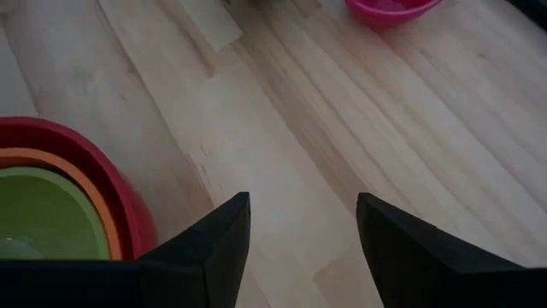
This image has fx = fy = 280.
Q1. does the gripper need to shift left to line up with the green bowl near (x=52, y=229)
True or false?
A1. True.

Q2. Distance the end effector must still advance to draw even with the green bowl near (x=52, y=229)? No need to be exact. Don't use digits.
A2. Twelve centimetres.

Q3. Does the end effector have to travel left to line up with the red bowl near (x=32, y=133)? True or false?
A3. True.

